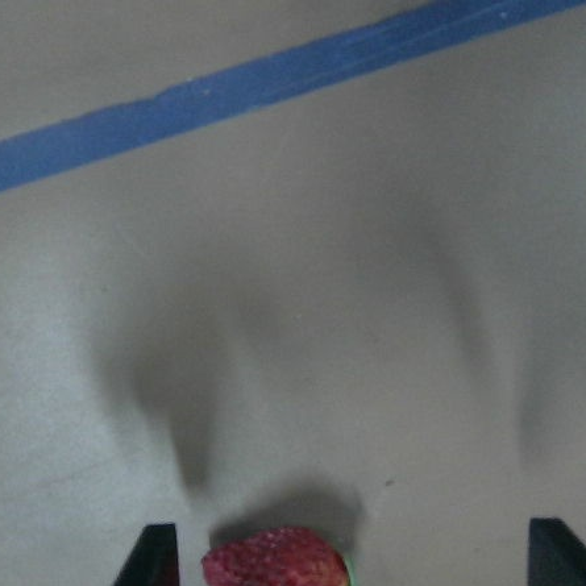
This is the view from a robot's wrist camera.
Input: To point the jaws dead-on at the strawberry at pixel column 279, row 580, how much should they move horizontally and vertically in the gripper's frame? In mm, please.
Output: left 18 mm and down 5 mm
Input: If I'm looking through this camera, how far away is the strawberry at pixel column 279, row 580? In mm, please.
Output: 149 mm
